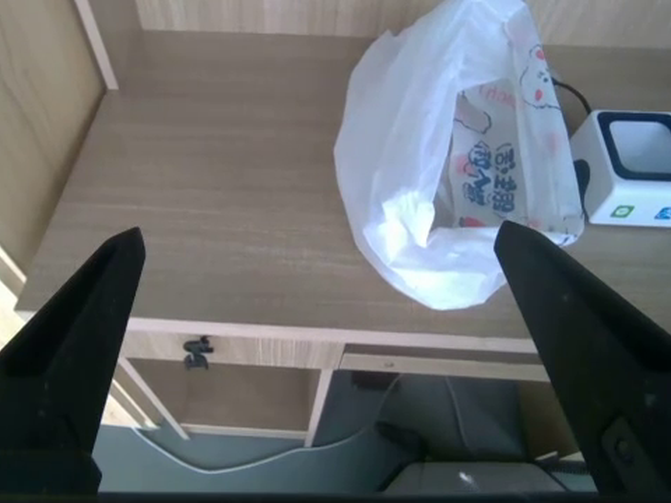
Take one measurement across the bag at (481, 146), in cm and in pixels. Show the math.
Actual size ≈ 23.4 cm
Edges: (339, 187), (562, 124)
Apparent size = √((562 − 339)² + (187 − 124)²) = 232 px
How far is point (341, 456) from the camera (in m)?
1.03
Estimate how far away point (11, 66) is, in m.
0.44
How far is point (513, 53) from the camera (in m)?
0.51
